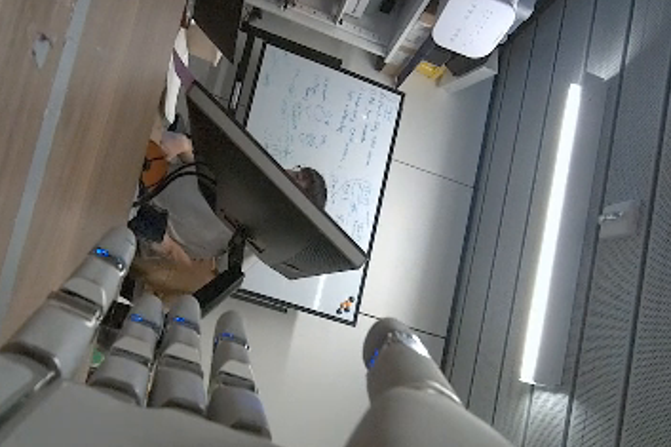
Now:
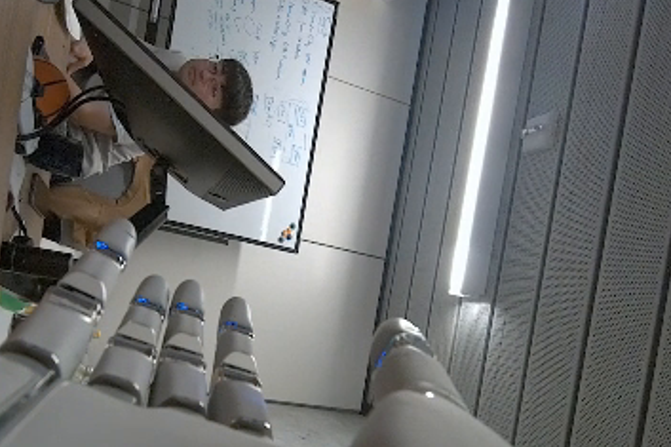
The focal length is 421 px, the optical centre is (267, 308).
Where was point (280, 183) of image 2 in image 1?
[363, 258]
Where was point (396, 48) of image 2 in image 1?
[459, 135]
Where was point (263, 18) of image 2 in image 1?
[332, 106]
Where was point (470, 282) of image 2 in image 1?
[544, 369]
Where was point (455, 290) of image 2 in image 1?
[526, 377]
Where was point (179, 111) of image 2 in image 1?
[271, 187]
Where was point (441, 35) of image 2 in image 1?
[507, 123]
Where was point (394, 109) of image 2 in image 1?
[457, 191]
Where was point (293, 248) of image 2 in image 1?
[351, 320]
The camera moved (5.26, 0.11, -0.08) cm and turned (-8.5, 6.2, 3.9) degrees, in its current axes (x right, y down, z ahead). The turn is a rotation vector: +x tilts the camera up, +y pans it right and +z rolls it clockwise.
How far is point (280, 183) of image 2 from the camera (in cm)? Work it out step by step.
Same point in image 1: (363, 258)
Lens distortion: small, but non-square pixels can throw off triangulation
Depth ~ 66.8 cm
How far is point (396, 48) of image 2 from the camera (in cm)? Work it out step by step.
Same point in image 1: (459, 135)
Lens distortion: small, but non-square pixels can throw off triangulation
Depth ~ 244.8 cm
